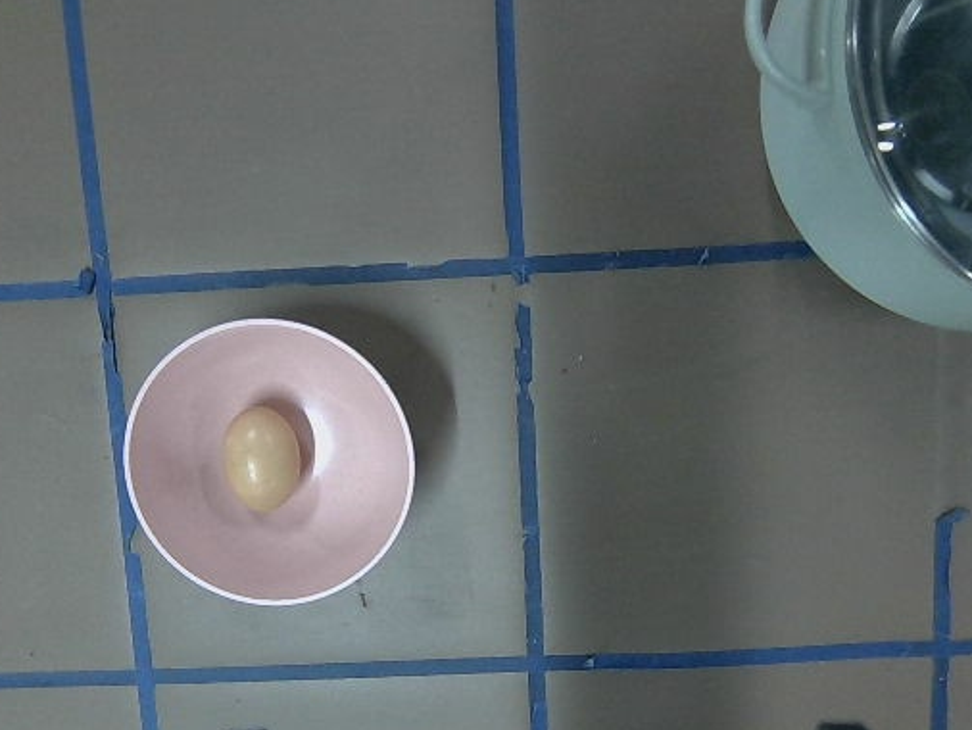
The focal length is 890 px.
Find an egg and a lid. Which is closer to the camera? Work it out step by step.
Egg: at (260, 440), depth ≈ 48.1 cm
Lid: at (959, 54), depth ≈ 43.2 cm
Compare the depths: 43.2 < 48.1
Closer to the camera: lid
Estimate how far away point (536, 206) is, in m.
0.493
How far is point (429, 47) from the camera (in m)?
0.483
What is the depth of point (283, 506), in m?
0.512
